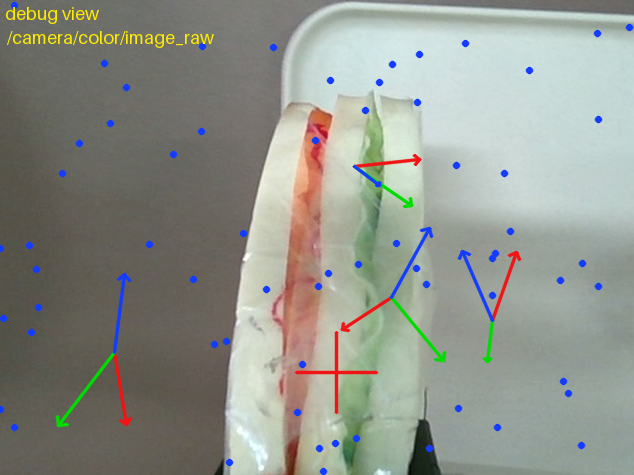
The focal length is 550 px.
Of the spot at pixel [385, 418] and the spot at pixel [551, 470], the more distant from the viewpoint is the spot at pixel [551, 470].
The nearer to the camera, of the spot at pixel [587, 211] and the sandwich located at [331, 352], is the sandwich located at [331, 352].
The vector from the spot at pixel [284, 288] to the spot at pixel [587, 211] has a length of 19.5 cm.
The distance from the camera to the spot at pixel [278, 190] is 16.2 cm.
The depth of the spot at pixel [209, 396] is 33.3 cm.
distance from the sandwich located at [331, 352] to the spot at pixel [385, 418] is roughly 2.1 cm
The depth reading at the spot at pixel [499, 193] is 27.6 cm.
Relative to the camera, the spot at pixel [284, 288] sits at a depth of 14.5 cm.
